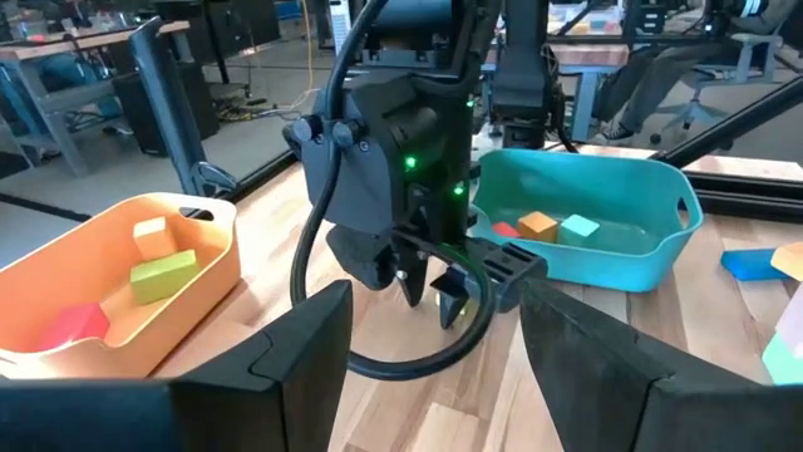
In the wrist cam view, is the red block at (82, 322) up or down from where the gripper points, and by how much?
13.8 centimetres down.

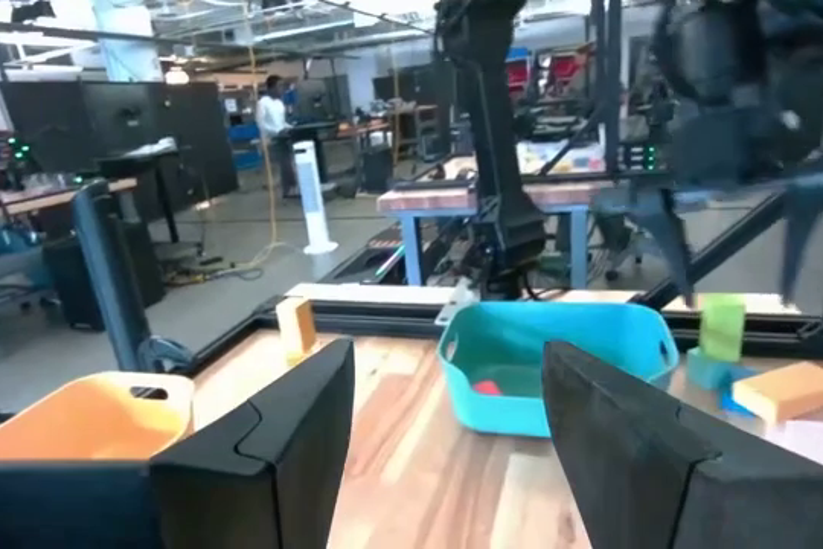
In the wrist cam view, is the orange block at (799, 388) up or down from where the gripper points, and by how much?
11.5 centimetres down.

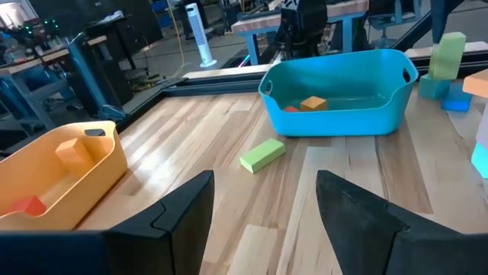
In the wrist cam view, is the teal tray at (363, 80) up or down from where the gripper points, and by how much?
0.7 centimetres up.

